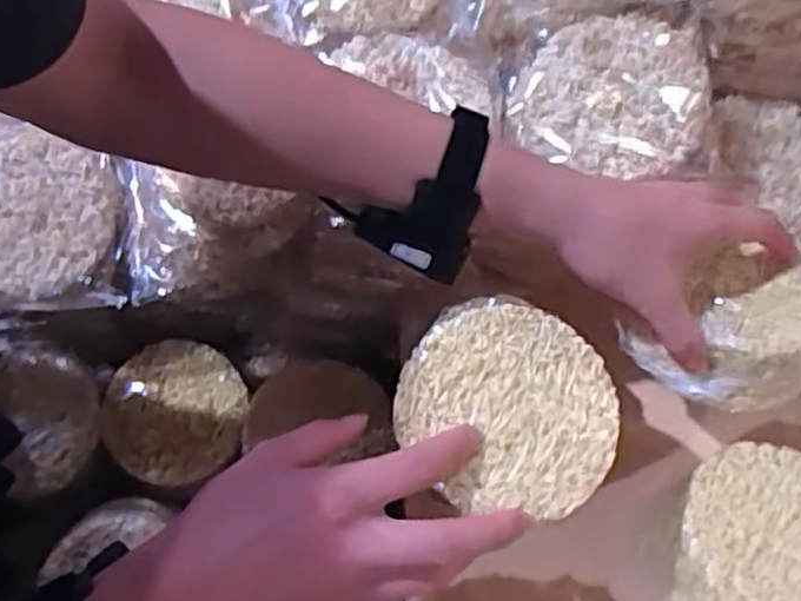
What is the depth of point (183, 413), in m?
0.65
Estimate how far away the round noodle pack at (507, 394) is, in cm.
44.6
